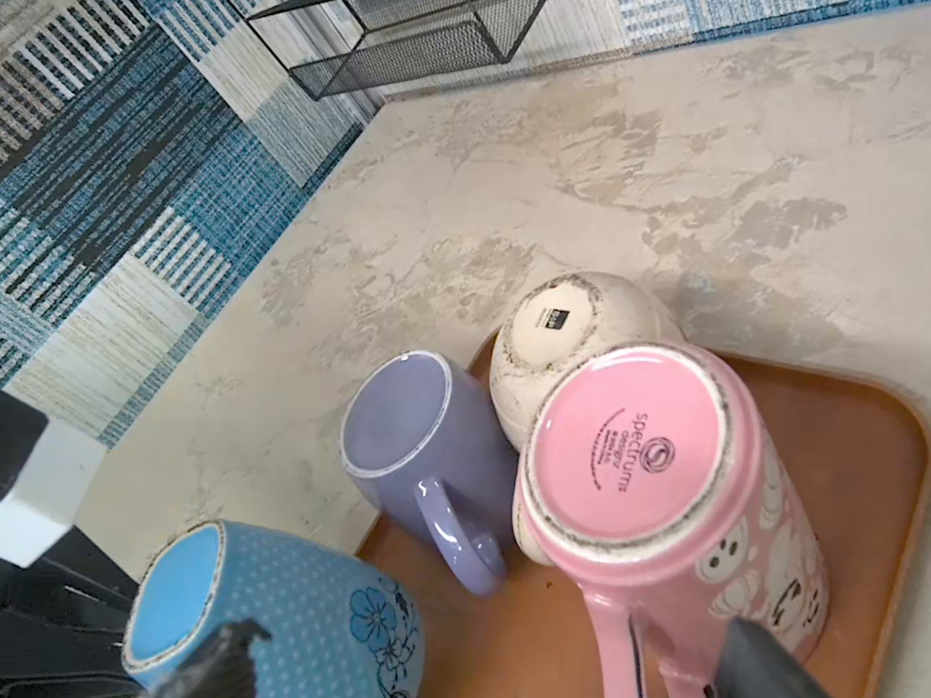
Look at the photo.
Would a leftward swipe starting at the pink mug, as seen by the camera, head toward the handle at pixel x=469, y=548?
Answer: Yes.
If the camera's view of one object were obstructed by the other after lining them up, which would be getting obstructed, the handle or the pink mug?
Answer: The handle.
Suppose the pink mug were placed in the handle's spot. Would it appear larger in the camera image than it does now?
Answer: No.
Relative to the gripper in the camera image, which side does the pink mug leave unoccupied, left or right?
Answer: Left.
